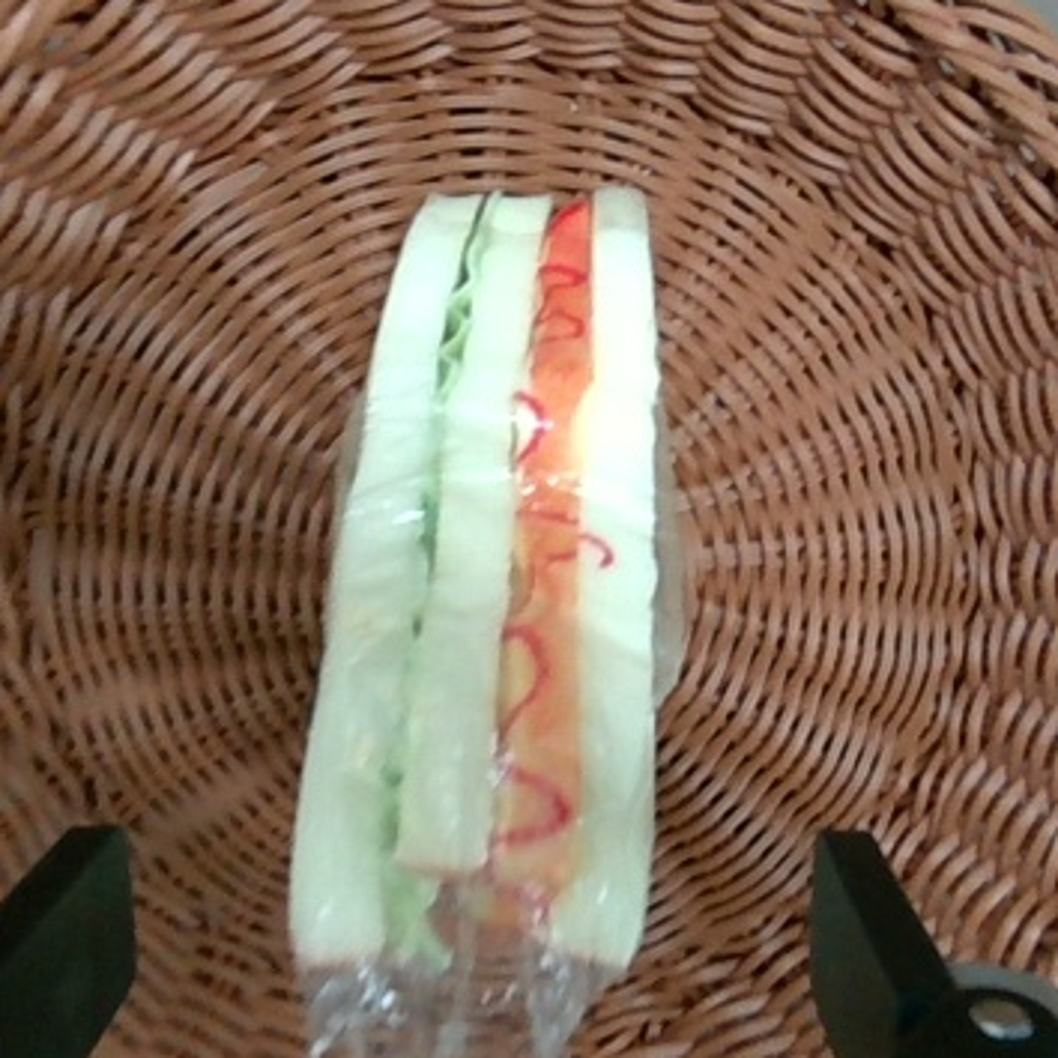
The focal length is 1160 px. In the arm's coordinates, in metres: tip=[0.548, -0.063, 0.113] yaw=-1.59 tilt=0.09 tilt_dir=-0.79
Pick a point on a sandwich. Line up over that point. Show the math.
Sandwich: at (491, 599)
Spot straight below the gripper: (481, 850)
Gap right in the picture ≈ 0.002 m
Gap up in the picture ≈ 0.033 m
Picture right, in the arm's axes = (cos(yaw), sin(yaw)) = (cos(-1.59), sin(-1.59)) = (-0.019, -1.000)
Picture up, in the arm's axes = (-sin(yaw), cos(yaw)) = (1.000, -0.019)
Move = gap right × picture right + gap up × picture up = 0.002 × (-0.019, -1.000) + 0.033 × (1.000, -0.019) = (0.033, -0.003) m
Goal = tip + move = (0.548, -0.063) + (0.033, -0.003) = (0.581, -0.066) m
Distance to move = √(0.033² + (-0.003)²) = 0.033 m
Lined up to begin with (within 0.02 m)? 0.033 ≥ 0.02, so no
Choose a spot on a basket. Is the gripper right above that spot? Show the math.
Basket: at (951, 434)
Spot straight below the gripper: (481, 850)
Gap right in the picture ≈ 0.109 m
Gap up in the picture ≈ 0.051 m
Picture right, in the arm's axes = (cos(yaw), sin(yaw)) = (cos(-1.59), sin(-1.59)) = (-0.019, -1.000)
Picture up, in the arm's axes = (-sin(yaw), cos(yaw)) = (1.000, -0.019)
Move = gap right × picture right + gap up × picture up = 0.109 × (-0.019, -1.000) + 0.051 × (1.000, -0.019) = (0.049, -0.110) m
Goal = tip + move = (0.548, -0.063) + (0.049, -0.110) = (0.597, -0.173) m
Distance to move = √(0.049² + (-0.110)²) = 0.120 m
Lined up (within 0.02 m)? 0.120 ≥ 0.02, so no
